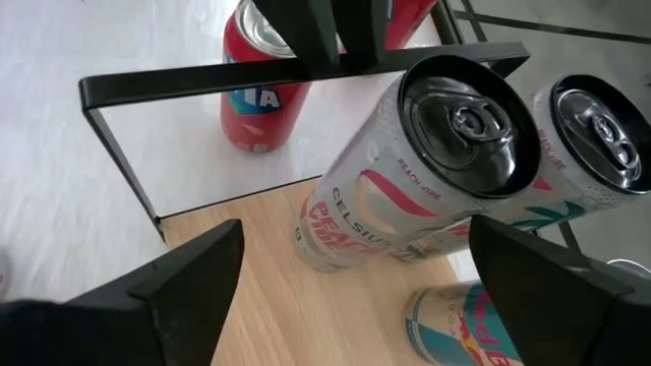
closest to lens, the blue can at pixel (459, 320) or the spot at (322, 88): The blue can at pixel (459, 320).
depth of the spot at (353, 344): 9.0 inches.
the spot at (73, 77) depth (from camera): 11.1 inches.
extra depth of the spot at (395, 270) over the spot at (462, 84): 5.0 inches.
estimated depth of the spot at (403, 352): 9.3 inches.
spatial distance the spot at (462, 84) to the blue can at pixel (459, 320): 5.3 inches.
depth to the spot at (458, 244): 8.2 inches.
